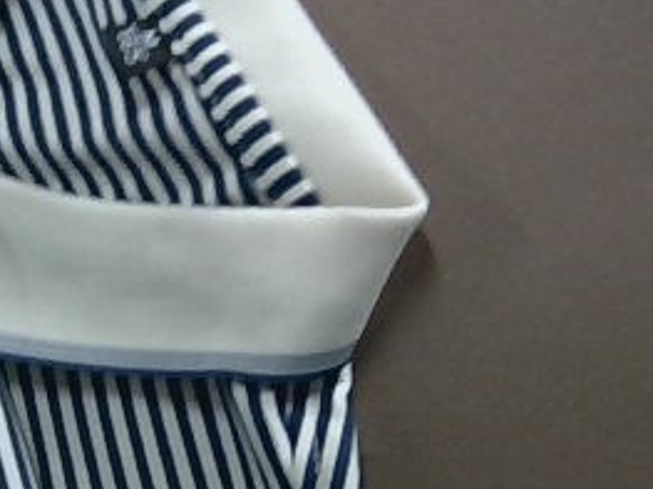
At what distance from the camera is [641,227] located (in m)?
0.259

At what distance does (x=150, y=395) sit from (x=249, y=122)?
69 millimetres

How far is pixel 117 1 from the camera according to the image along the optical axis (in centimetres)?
28.7

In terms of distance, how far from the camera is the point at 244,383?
26.2cm

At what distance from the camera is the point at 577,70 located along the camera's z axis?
268 millimetres

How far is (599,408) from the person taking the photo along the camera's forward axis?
0.832 ft

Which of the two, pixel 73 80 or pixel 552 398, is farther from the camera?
pixel 73 80

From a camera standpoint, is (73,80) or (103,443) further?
(73,80)

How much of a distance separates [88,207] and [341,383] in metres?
0.076

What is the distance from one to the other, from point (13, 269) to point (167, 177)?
45 millimetres

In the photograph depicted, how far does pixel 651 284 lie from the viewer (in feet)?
0.842

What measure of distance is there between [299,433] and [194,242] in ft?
0.169

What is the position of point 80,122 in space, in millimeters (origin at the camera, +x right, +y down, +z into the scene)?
(-62, -31, 287)

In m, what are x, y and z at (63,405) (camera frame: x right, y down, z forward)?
(-0.064, 0.039, 0.273)

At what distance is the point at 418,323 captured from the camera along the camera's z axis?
266 mm

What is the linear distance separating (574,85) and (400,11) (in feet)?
0.146

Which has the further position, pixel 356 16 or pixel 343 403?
pixel 356 16

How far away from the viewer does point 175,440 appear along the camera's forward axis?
0.266m

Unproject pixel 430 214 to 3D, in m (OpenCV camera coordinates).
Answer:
(0.024, -0.007, 0.270)

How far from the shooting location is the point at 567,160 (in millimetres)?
266

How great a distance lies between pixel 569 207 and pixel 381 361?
5.4cm
